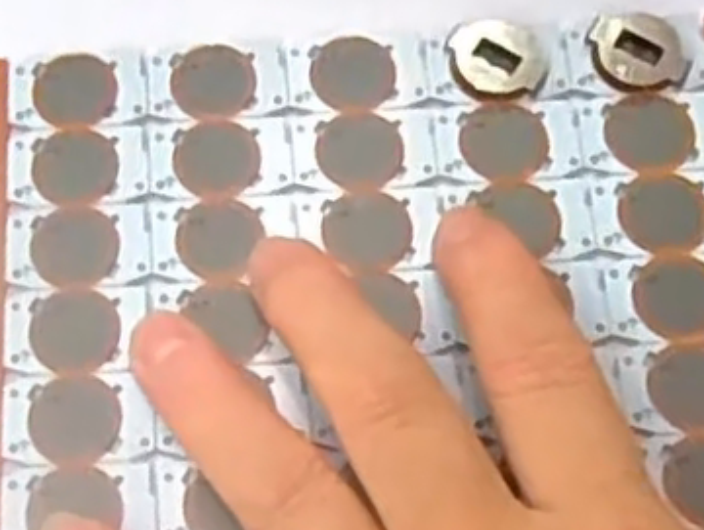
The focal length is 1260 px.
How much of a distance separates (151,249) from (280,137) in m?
0.037

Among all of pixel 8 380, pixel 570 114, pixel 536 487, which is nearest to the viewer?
pixel 536 487

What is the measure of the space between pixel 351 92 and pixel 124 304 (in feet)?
0.221

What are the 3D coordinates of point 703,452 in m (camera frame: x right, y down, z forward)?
(0.066, 0.036, 0.250)

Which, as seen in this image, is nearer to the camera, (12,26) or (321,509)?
(321,509)

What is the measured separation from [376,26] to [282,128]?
0.032m

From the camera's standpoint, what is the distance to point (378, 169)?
0.878 ft

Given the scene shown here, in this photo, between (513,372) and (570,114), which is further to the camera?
(570,114)

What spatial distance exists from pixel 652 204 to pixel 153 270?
103 mm

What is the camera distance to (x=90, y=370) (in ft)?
0.817

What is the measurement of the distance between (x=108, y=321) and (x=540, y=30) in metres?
0.113

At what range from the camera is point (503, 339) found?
0.768 feet

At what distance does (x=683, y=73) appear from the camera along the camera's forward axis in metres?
0.277

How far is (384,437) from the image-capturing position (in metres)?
0.219

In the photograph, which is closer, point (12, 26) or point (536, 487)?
point (536, 487)

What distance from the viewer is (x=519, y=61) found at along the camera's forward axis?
0.274m

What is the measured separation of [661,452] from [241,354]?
83mm

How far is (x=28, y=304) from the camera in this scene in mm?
254

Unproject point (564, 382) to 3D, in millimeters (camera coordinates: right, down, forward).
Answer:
(37, 21, 228)

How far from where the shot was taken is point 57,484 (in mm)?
241

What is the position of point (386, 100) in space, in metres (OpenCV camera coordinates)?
(0.007, -0.035, 0.274)

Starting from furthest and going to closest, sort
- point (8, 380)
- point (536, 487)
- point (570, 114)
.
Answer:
1. point (570, 114)
2. point (8, 380)
3. point (536, 487)

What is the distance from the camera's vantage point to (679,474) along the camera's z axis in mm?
250
